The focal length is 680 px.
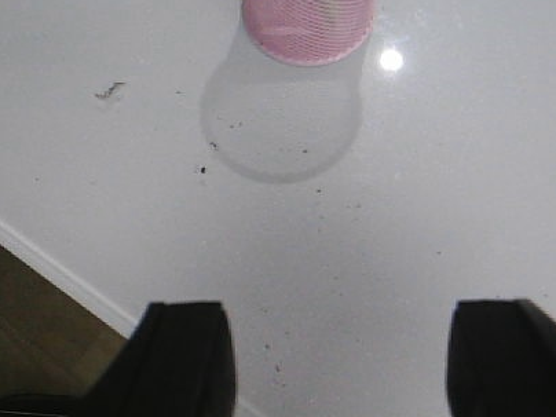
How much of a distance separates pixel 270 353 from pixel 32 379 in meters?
0.765

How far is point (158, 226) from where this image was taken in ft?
1.212

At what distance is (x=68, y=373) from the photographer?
3.305ft

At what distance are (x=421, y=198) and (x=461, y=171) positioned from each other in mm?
29

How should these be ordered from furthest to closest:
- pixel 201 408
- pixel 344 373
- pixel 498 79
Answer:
pixel 498 79, pixel 344 373, pixel 201 408

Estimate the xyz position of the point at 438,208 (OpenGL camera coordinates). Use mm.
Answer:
(88, 0, -366)

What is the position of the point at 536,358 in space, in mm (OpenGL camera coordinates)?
(37, -21, -97)

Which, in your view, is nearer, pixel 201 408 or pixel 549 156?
pixel 201 408

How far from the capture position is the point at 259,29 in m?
0.386

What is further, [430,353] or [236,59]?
[236,59]

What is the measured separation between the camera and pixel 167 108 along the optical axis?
394mm

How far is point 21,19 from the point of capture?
41.9 cm

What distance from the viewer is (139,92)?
0.398 m

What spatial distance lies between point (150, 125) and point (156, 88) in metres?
0.024

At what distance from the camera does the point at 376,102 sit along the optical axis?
15.34 inches

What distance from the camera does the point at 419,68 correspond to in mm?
396

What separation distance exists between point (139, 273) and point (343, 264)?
0.348 feet

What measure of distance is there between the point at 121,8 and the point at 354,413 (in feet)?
0.893

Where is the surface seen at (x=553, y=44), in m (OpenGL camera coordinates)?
(0.167, 0.099, -0.399)

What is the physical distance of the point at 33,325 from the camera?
1.032 meters

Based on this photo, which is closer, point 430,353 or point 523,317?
point 523,317

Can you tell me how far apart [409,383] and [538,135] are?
0.158m

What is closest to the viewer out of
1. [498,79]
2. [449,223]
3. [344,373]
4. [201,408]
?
[201,408]
